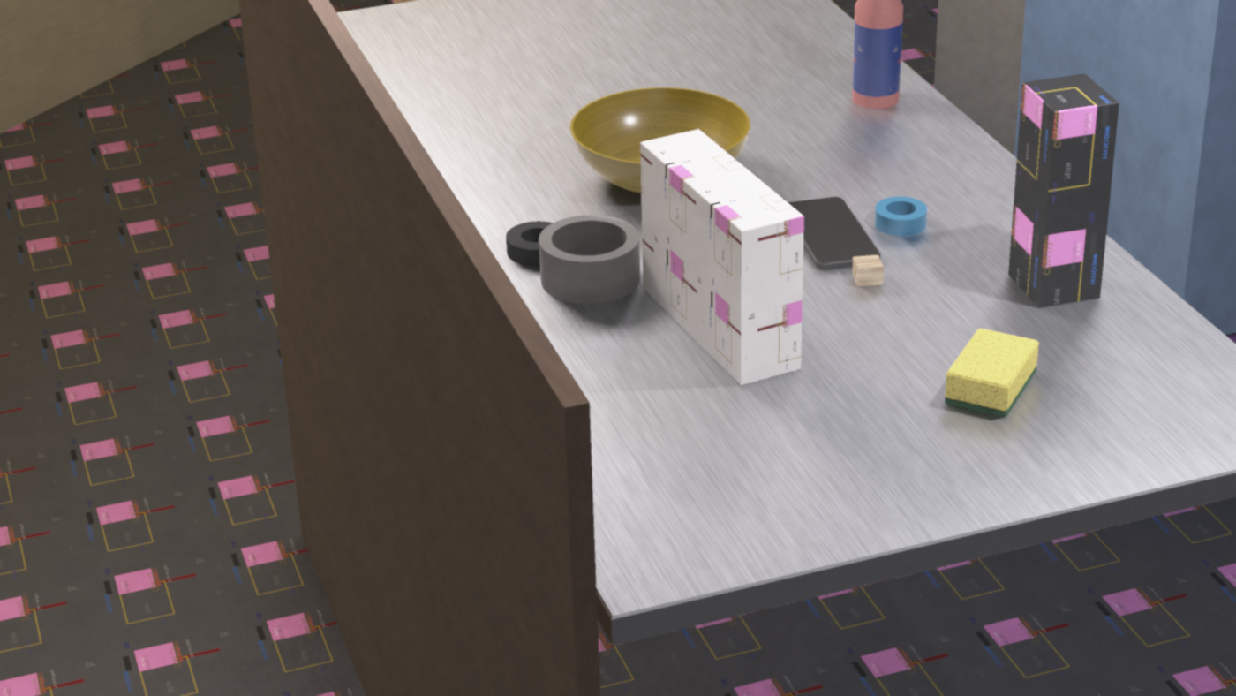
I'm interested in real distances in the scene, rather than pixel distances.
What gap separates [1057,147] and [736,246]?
0.334 meters

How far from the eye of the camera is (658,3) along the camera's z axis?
289.6cm

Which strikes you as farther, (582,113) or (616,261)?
(582,113)

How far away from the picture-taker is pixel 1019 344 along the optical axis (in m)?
2.067

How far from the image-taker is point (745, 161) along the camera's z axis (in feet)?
8.171

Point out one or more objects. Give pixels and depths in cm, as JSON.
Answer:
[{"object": "box", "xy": [1062, 189], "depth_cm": 212.9}]

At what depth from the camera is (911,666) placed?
9.802ft

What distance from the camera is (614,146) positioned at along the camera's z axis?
8.178 ft

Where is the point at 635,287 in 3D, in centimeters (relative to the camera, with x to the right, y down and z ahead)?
(1.7, -6.1, 224.3)

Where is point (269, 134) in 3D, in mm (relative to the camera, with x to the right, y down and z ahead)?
(-441, -270, 2823)

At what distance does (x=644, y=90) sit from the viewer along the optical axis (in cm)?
251.1

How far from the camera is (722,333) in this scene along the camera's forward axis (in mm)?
2090

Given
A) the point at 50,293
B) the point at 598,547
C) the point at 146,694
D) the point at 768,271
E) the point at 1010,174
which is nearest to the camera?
the point at 598,547

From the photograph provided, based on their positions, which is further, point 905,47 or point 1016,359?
point 905,47

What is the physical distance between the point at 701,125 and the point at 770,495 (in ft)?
2.263

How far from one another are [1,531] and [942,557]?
6.128 feet

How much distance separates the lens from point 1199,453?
1.964 meters

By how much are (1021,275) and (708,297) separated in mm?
338
